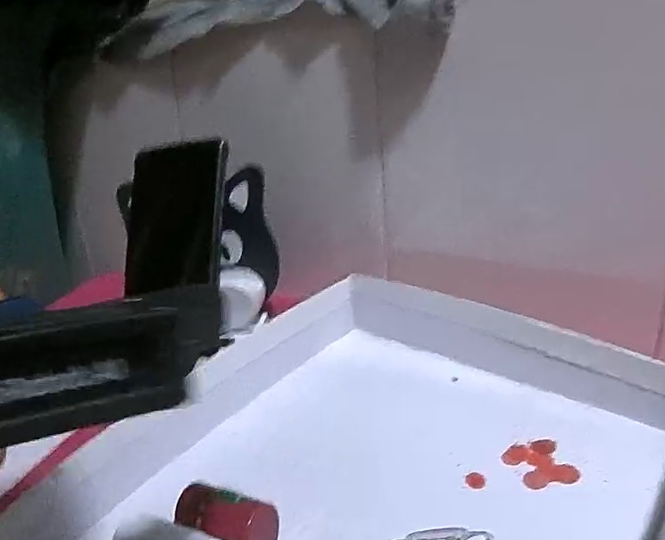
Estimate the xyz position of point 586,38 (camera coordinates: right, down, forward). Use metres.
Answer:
(0.135, -0.141, 0.274)

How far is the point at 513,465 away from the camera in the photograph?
0.830ft

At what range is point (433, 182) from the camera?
1.178 ft

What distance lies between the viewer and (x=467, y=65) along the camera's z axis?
31.9 cm

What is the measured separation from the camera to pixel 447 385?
323 mm

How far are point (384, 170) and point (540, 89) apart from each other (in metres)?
0.120

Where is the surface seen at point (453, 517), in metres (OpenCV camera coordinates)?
(0.053, 0.113, 0.228)

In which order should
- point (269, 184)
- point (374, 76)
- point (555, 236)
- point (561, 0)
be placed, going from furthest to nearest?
point (269, 184)
point (374, 76)
point (555, 236)
point (561, 0)

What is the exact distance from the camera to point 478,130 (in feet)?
1.083

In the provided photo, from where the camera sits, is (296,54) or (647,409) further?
(296,54)

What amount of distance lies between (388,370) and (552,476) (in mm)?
133

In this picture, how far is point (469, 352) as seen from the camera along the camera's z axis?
1.103 ft

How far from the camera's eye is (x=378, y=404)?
1.034 ft

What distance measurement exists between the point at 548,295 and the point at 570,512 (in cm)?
15.9

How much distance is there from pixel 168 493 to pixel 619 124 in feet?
1.062

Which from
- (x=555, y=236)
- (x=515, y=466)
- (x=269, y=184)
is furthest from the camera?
(x=269, y=184)

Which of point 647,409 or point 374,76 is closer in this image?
point 647,409

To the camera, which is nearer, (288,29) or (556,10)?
(556,10)

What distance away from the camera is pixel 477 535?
215 millimetres

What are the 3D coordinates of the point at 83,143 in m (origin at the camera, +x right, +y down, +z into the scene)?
(-0.274, -0.148, 0.546)

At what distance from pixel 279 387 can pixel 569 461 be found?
0.183 meters

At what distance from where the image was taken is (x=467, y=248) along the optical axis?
0.362m

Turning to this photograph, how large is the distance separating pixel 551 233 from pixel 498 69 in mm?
109
